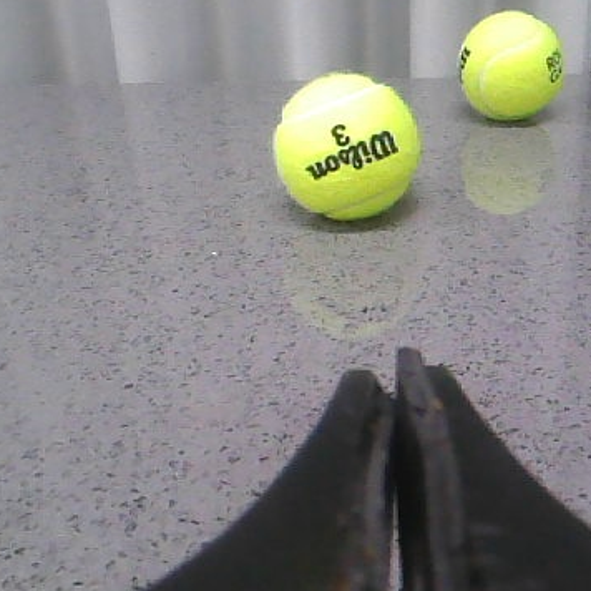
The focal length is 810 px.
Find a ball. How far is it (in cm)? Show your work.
Location: (347, 148)
Edges: (322, 215), (370, 79)
Apparent span = √((370 − 322)² + (215 − 79)²) = 144 px
True span ≈ 6.7 cm
Distance = focal length × true span ÷ apparent span = 810 × 6.7 ÷ 144 = 37.7 cm
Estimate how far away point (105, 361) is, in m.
0.290
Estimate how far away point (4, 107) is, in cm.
61.4
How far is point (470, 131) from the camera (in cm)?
51.6
